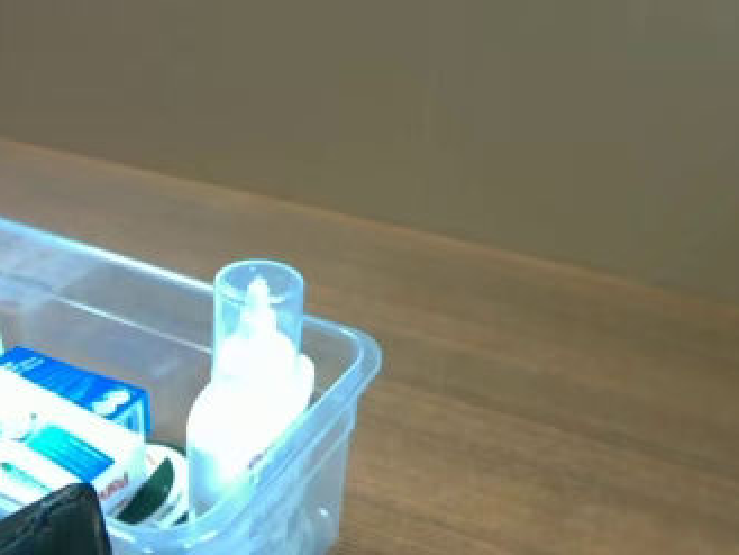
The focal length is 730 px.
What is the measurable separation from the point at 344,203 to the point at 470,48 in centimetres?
18.7

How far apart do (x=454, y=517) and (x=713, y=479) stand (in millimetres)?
150

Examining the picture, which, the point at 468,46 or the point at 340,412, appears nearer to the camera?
the point at 340,412

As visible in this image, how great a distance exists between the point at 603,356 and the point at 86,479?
333 mm

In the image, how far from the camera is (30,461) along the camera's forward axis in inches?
11.57

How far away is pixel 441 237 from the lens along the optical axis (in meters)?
0.656

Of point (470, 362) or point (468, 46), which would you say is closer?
point (470, 362)

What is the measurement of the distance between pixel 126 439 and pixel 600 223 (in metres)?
0.425

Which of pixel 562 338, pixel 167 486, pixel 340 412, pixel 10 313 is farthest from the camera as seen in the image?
pixel 562 338

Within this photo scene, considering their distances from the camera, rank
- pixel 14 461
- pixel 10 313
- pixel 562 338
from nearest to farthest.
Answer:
1. pixel 14 461
2. pixel 10 313
3. pixel 562 338

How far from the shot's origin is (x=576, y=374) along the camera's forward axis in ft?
1.538

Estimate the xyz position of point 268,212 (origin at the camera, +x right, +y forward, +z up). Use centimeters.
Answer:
(-8.8, 67.8, 5.9)

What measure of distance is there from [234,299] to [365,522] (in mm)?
155

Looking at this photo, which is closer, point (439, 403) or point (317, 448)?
point (317, 448)

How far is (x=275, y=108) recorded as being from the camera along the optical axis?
67.1 cm

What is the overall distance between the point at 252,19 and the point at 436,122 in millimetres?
184

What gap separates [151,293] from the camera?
1.163 feet

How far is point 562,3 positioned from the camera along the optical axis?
536 millimetres

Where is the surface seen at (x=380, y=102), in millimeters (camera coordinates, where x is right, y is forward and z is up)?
(11, 629, 151)

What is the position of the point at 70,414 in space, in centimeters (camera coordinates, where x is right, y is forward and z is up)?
(-11.8, 31.5, -5.5)

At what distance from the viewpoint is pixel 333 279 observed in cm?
56.7

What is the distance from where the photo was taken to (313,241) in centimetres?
62.9

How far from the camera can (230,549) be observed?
23.6 centimetres
